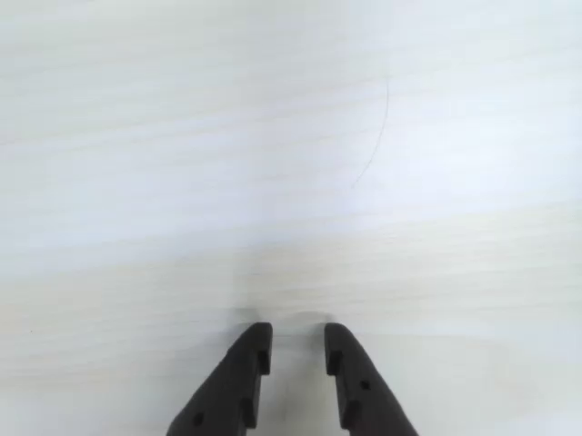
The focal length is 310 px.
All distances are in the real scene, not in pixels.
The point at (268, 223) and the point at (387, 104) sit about 64 mm from each other.
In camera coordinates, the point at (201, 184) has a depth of 127 mm.
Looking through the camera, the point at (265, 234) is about 126 mm away.
